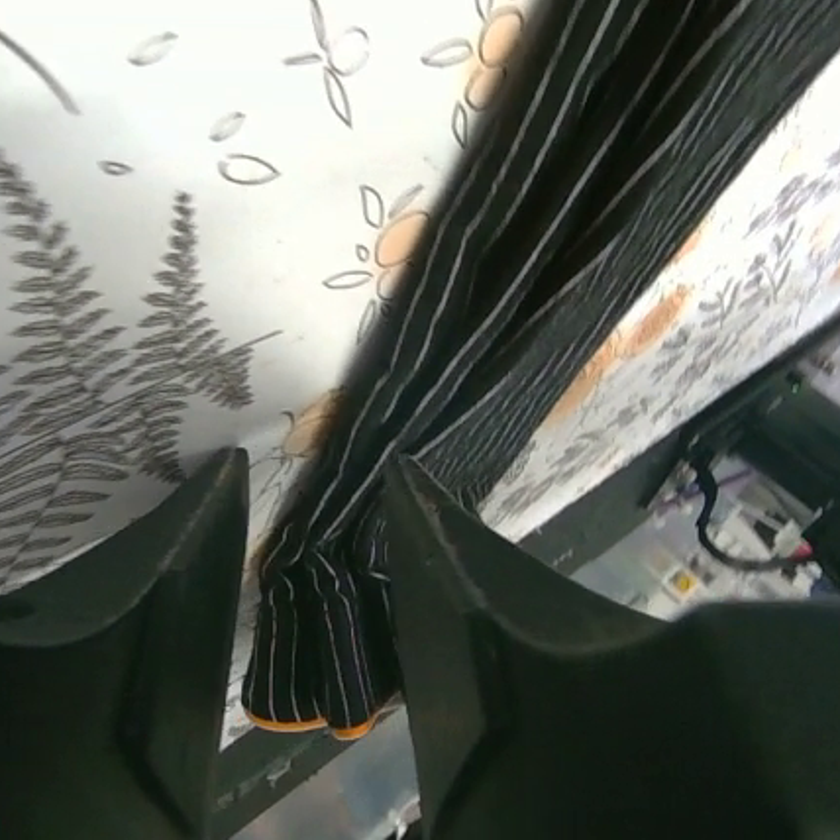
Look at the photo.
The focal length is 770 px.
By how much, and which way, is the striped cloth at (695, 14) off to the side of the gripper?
Estimate: 2.7 inches right.

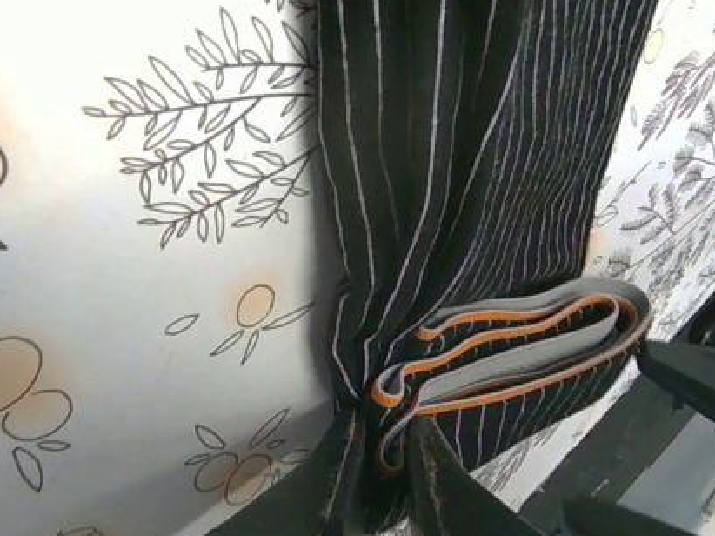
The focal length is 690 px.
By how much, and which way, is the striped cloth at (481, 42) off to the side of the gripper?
Estimate: 0.7 inches right.

